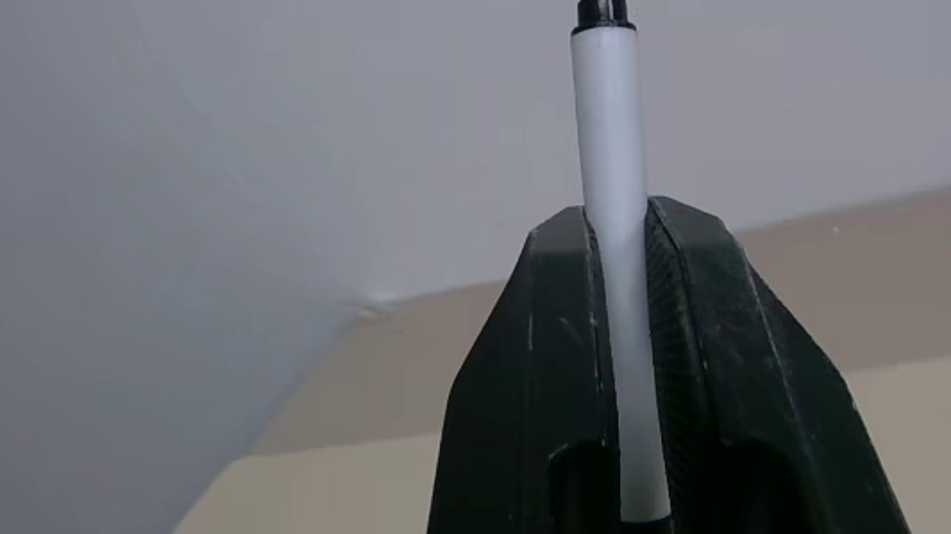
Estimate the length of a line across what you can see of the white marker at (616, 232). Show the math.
Actual span ≈ 6.3 cm
Opposite edges: (602, 20), (636, 522)
Span in pixels = √((636 − 602)² + (522 − 20)²) = 503 px
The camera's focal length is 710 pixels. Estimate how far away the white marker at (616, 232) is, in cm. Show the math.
Distance = focal length × actual span ÷ span in pixels = 710 × 6.3 ÷ 503 = 8.9 cm
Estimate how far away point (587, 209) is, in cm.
9.4
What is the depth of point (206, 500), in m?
0.403
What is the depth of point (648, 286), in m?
0.089
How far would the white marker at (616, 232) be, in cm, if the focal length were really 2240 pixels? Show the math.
Distance = focal length × actual span ÷ span in pixels = 2240 × 6.3 ÷ 503 = 28.1 cm
